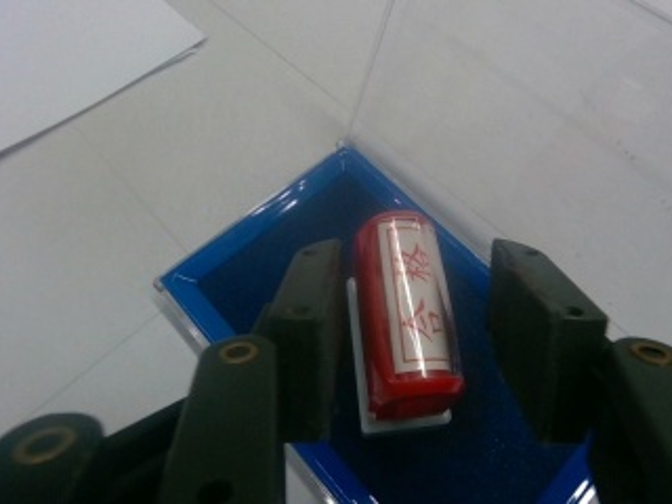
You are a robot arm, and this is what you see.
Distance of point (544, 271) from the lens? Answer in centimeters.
8.2
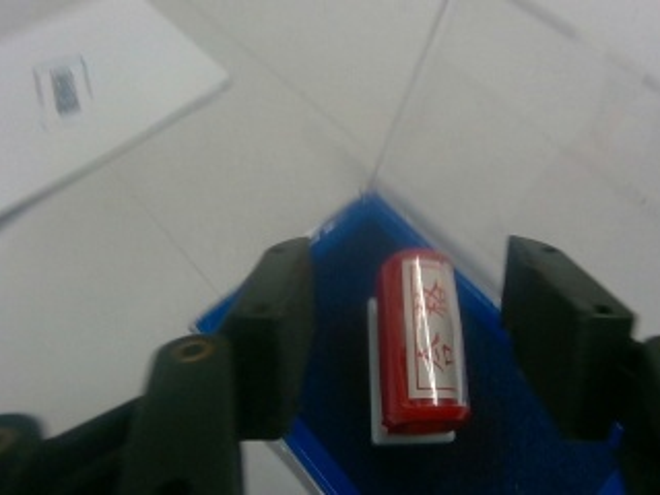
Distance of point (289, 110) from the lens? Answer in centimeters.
22.1
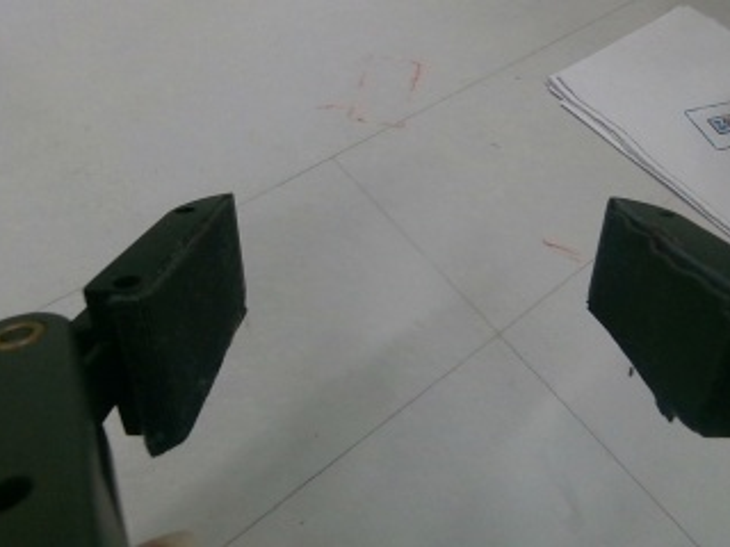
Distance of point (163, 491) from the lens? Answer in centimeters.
13.1
